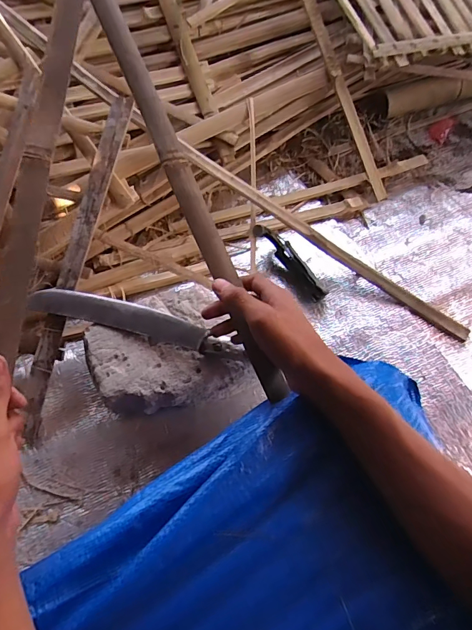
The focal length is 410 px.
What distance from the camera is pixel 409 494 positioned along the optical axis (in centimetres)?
33.6

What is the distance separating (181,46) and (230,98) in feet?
0.419

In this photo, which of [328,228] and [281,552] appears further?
[328,228]

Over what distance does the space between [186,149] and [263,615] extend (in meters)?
0.625

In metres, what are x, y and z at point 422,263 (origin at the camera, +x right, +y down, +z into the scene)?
(0.312, -0.086, 0.682)

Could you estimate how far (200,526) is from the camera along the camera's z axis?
338mm

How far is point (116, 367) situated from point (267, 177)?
50.6cm

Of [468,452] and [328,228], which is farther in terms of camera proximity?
[328,228]

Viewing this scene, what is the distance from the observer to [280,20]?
2.622 feet

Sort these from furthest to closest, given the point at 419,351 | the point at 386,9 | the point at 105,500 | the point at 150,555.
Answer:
the point at 386,9 → the point at 419,351 → the point at 105,500 → the point at 150,555

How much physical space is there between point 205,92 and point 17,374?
1.911 feet

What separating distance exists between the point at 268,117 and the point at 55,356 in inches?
22.35

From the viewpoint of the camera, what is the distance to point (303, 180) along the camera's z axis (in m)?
0.812

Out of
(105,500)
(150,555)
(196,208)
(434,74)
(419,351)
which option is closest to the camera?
(150,555)

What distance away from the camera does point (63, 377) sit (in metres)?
0.603

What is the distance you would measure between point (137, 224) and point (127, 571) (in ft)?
1.846

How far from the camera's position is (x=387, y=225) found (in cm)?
73.3

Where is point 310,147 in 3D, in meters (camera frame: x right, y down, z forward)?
(0.153, -0.344, 0.837)

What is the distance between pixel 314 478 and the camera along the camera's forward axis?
360mm

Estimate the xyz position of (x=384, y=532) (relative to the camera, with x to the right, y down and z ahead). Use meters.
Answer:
(0.127, 0.185, 0.347)

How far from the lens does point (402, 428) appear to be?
0.341m

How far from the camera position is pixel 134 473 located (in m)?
0.550

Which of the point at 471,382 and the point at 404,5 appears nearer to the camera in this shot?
the point at 471,382
